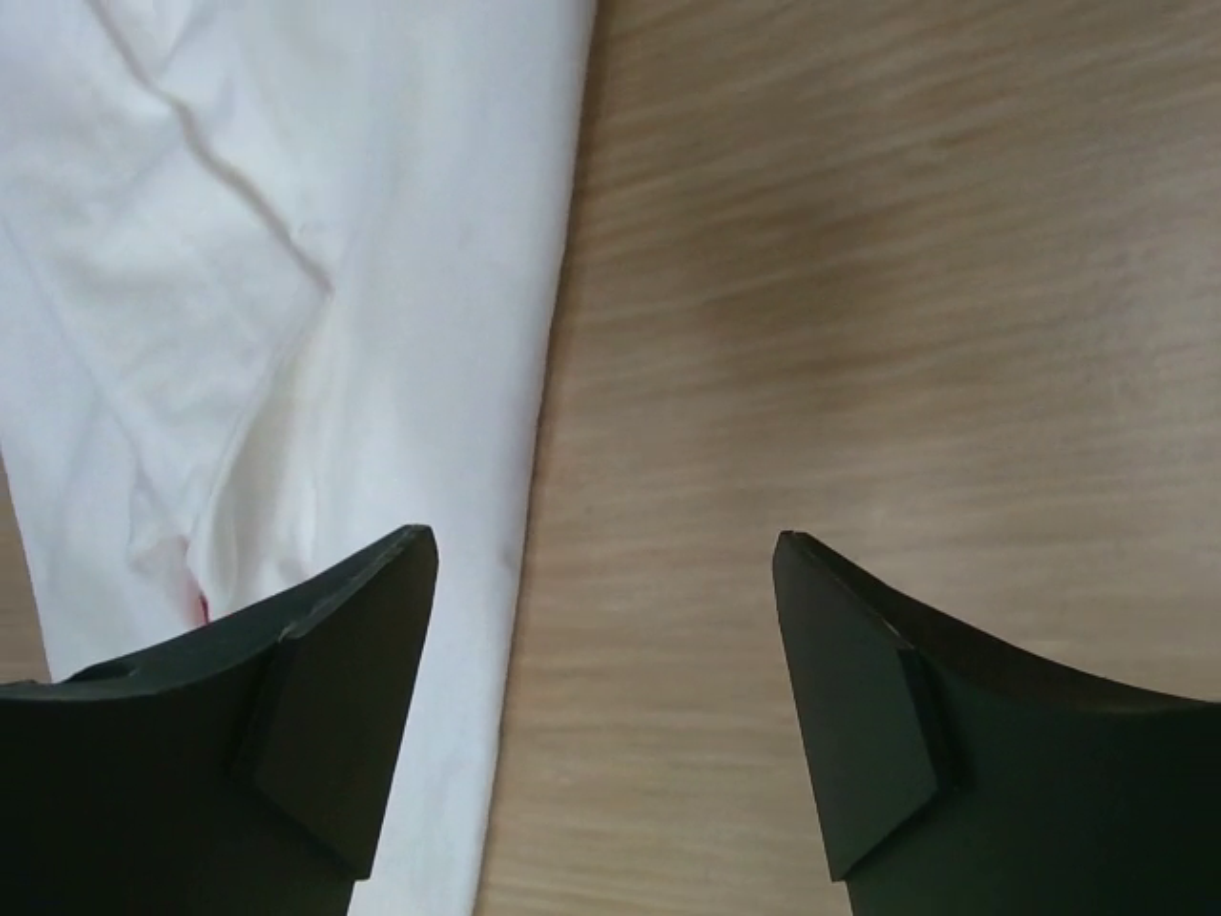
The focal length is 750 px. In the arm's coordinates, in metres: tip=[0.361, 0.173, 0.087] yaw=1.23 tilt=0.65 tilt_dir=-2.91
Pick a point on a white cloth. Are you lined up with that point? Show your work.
White cloth: pixel (287, 210)
Where the gripper would land if lowered straight down: (699, 445)
Gap right in the image ≈ -0.134 m
Gap up in the image ≈ 0.062 m
Image right, in the arm's axes = (cos(yaw), sin(yaw)) = (cos(1.23), sin(1.23)) = (0.334, 0.942)
Image up, in the arm's axes = (-sin(yaw), cos(yaw)) = (-0.942, 0.334)
Move = gap right * image right + gap up * image up = -0.134 * (0.334, 0.942) + 0.062 * (-0.942, 0.334) = (-0.103, -0.106) m
Target = tip + move = (0.361, 0.173) + (-0.103, -0.106) = (0.258, 0.067) m
Length of the move = sqrt((-0.103)^2 + (-0.106)^2) = 0.148 m
Lined up (within 0.02 m)? 0.148 >= 0.02, so no
